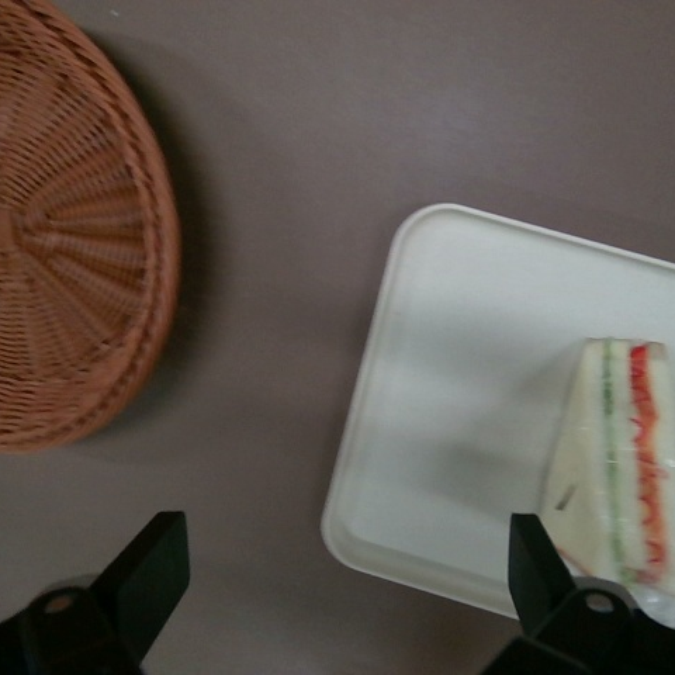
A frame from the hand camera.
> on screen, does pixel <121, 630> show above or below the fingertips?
In the camera image, pixel <121, 630> is below the fingertips.
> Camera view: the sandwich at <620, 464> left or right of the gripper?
Should be right.
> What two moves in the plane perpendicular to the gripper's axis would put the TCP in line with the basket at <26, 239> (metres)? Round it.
You'd move 0.24 m left and 0.09 m up.
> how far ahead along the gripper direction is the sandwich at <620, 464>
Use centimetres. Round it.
Something like 13 cm.
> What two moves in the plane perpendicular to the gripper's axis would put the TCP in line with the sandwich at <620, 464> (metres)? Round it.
Move 0.14 m right and 0.04 m down.
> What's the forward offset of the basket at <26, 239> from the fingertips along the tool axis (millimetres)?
Still 223 mm.
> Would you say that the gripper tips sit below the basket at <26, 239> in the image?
Yes.
